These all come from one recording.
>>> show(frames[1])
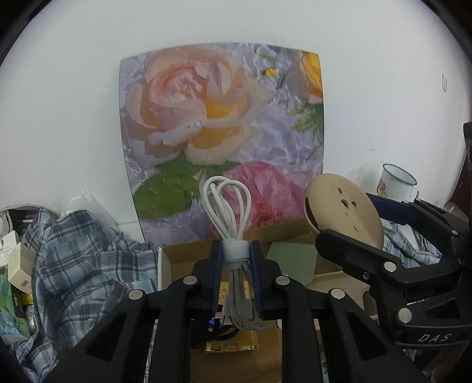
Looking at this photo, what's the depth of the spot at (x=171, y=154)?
~22.1 centimetres
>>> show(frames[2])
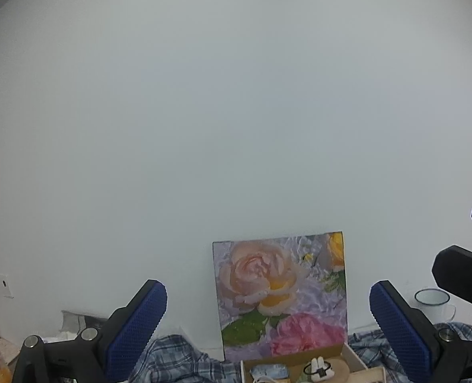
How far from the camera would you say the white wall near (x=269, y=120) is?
~55.1 centimetres
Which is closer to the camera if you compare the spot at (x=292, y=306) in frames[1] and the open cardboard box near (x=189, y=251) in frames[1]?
The spot at (x=292, y=306) in frames[1]
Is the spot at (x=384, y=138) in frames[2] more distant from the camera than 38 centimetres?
Yes
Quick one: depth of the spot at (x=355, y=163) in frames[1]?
~36.8 centimetres
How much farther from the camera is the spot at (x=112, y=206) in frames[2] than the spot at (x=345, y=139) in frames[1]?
23.0 centimetres
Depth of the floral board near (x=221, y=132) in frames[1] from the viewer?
~22.2 centimetres
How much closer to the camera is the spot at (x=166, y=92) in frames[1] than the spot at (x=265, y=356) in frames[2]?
27.4 centimetres
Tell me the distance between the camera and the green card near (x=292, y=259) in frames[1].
~21.9 centimetres
